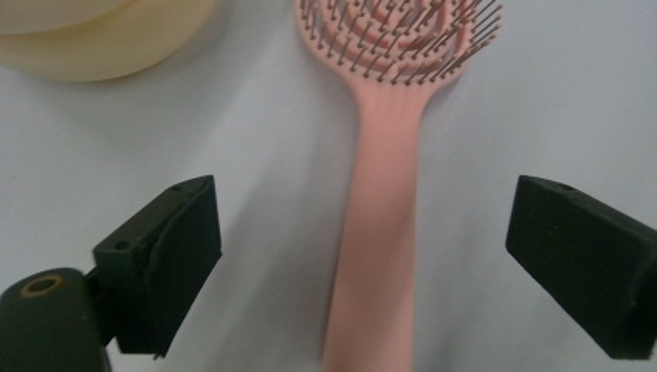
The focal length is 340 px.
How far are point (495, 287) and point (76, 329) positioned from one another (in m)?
0.14

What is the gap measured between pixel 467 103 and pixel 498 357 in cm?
10.6

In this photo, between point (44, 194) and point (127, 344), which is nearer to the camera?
point (127, 344)

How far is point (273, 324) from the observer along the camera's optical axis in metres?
0.13

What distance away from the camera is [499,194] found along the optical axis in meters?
0.14

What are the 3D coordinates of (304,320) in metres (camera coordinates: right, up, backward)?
(-0.009, -0.052, -0.131)

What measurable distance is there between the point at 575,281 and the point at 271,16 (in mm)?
134

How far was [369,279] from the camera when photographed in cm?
11.8

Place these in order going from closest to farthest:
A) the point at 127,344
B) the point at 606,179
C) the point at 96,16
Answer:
the point at 127,344
the point at 96,16
the point at 606,179

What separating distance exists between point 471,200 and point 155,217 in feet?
0.39

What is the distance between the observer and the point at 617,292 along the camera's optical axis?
0.07 m

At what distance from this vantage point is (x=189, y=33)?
0.12 metres

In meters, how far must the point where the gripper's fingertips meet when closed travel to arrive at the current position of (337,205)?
0.02

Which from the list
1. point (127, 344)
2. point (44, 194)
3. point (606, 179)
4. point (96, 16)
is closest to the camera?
point (127, 344)

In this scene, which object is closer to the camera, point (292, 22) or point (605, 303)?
point (605, 303)

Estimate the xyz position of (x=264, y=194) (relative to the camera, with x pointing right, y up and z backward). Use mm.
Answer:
(-25, -3, -132)

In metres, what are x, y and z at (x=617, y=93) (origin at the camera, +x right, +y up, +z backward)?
(0.128, 0.041, -0.147)

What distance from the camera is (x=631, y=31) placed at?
14.9 cm

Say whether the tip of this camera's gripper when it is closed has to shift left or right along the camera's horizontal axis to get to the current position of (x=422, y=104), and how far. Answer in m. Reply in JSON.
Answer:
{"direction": "right", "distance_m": 0.024}

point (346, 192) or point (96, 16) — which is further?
point (346, 192)

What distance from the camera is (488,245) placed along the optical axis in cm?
13.9

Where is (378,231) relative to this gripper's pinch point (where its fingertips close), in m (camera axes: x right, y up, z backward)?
(0.008, -0.014, -0.006)

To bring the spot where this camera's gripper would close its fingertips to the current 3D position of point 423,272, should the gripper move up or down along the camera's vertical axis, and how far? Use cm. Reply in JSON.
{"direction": "down", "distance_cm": 3.3}

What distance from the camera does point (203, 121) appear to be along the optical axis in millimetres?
131

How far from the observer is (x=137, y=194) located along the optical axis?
12.8 cm

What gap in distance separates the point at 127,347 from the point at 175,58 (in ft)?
0.35

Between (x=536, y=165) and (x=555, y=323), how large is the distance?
6.7cm
